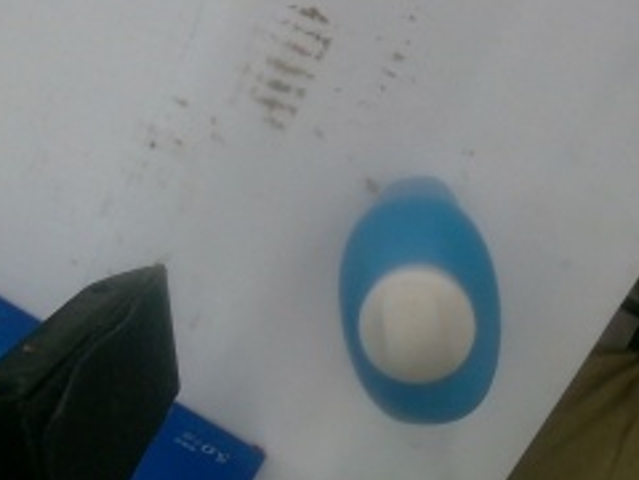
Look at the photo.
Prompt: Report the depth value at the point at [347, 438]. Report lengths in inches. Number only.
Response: 14.4

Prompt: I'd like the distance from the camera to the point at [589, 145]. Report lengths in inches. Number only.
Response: 12.6

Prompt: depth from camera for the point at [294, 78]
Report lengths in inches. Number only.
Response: 13.6

